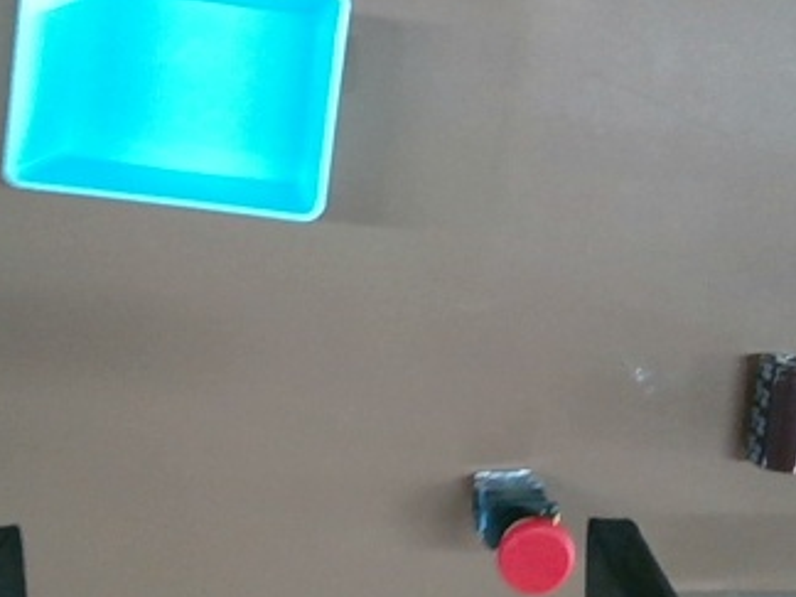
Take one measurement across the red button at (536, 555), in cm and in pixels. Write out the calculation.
True span: about 3.7 cm
Edge pixels: (536, 517), (536, 593)
Span in the image = 593 - 517 = 76 px
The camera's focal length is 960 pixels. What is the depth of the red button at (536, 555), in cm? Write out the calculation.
Depth = focal length * true span / span in the image = 960 * 3.7 / 76 = 46.7 cm
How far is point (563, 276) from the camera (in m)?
0.529
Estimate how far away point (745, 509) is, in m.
0.554
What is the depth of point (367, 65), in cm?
50.7
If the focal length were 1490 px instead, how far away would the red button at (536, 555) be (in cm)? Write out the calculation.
Depth = focal length * true span / span in the image = 1490 * 3.7 / 76 = 72.5 cm
